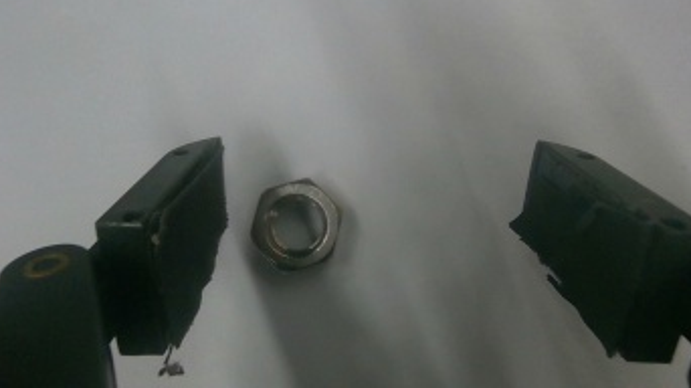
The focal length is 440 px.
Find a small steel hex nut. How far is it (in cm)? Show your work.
Pixel: (291, 259)
Edge pixels: (263, 193), (326, 256)
Size in pixels = sqrt((326 - 263)^2 + (256 - 193)^2) = 89 px
Actual size: about 2.2 cm
Depth = focal length * actual size / size in pixels = 440 * 2.2 / 89 = 10.9 cm
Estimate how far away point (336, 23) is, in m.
0.128
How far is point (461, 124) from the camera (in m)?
0.123
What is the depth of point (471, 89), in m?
0.124
